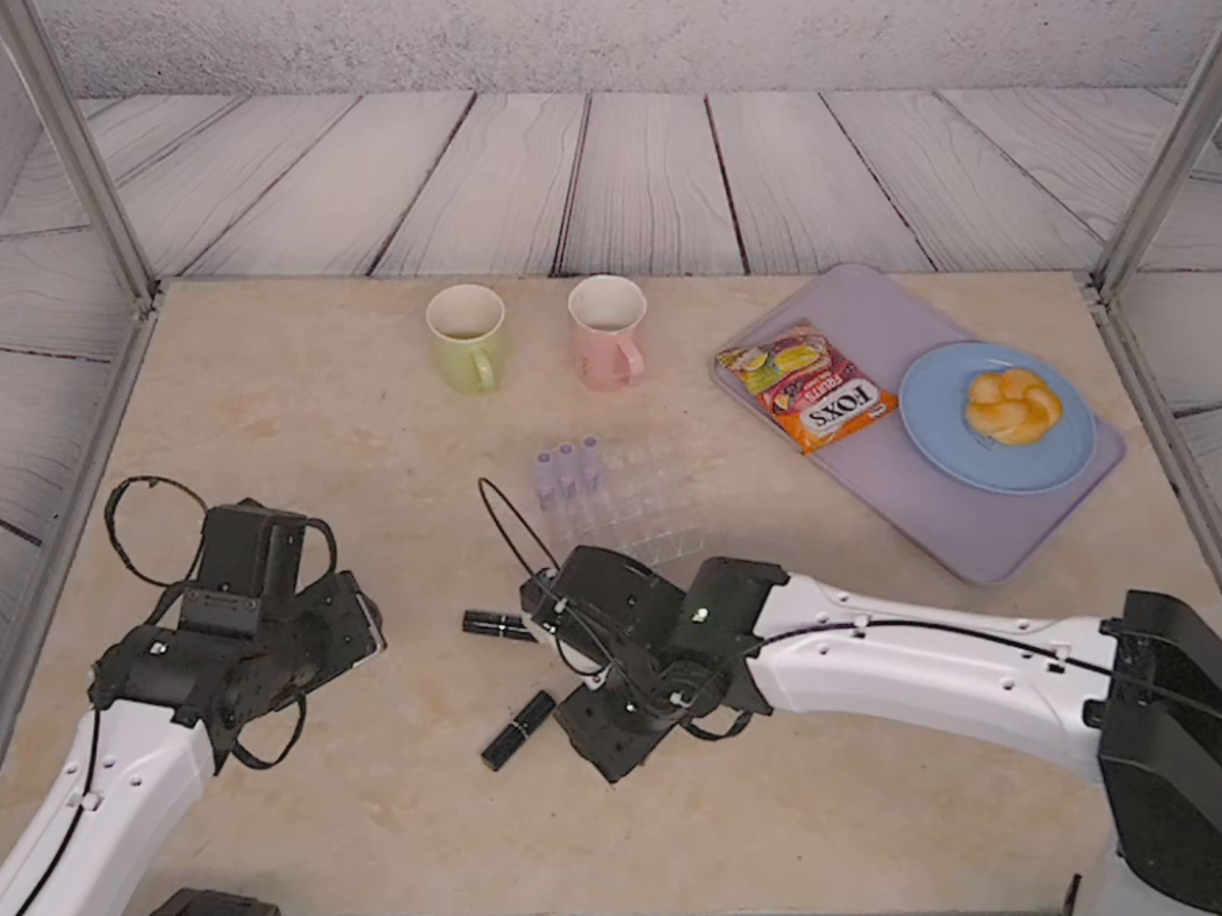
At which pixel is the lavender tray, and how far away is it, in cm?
(888, 328), 118.7 cm
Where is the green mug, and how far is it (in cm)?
(465, 320), 108.3 cm
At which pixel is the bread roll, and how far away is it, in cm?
(1013, 408), 106.5 cm
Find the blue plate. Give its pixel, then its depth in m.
(931, 407), 1.088 m
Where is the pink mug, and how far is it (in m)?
(606, 311), 1.080 m
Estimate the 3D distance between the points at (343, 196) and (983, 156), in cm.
72.5
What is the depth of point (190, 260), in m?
1.260
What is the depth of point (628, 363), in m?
1.038
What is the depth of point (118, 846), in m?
0.483
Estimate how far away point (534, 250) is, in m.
1.245
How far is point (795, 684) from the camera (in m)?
0.554
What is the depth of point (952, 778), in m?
0.858
